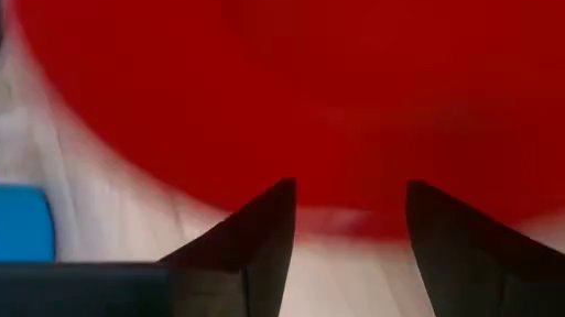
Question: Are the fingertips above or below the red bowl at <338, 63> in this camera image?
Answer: below

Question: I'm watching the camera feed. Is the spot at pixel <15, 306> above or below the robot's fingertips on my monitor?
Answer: below

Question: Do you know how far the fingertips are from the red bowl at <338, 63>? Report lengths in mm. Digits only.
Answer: 58

